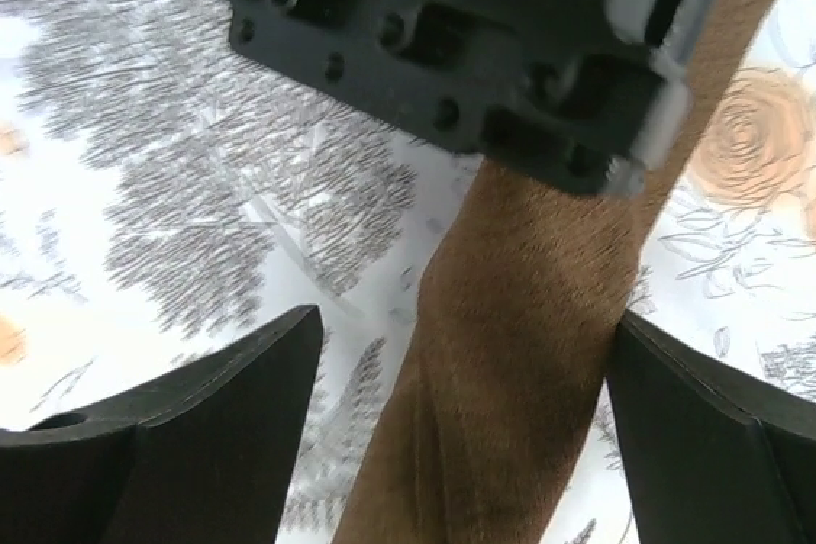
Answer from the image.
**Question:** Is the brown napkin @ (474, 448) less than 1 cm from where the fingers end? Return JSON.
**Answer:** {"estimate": false}

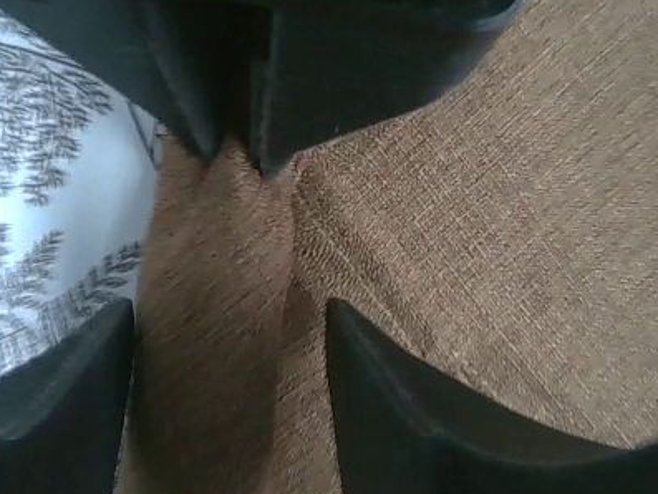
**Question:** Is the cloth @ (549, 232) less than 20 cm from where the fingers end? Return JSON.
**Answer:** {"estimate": true}

